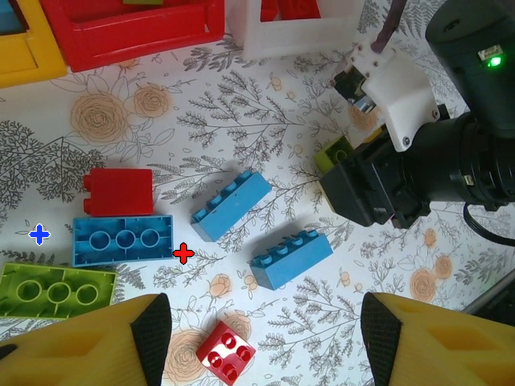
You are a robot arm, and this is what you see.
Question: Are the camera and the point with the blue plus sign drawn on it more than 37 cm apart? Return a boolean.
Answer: false

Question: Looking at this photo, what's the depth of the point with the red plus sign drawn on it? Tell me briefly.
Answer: Roughly 24.9 cm.

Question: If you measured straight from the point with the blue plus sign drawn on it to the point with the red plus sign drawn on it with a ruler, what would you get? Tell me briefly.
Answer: Best guess: 9.9 cm.

